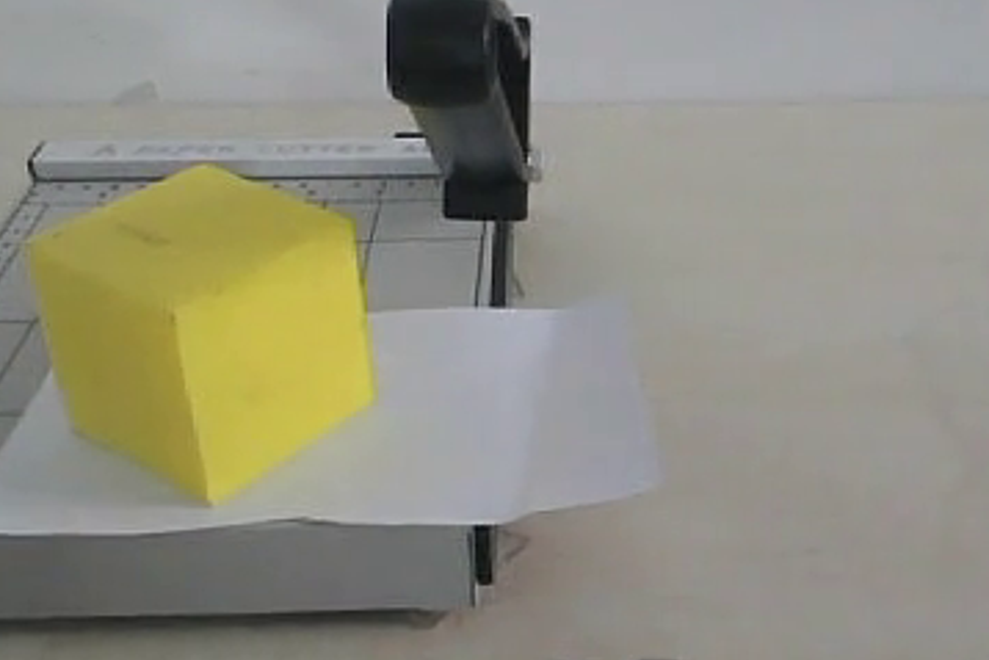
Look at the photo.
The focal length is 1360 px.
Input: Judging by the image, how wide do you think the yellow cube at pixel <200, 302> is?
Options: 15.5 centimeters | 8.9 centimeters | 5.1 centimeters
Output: 8.9 centimeters
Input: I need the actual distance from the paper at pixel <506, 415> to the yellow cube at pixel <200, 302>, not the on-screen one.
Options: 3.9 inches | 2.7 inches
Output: 3.9 inches
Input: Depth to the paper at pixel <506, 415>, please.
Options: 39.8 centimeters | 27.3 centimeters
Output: 39.8 centimeters
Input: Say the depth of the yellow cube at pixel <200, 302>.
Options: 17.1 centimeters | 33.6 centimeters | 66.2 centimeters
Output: 33.6 centimeters
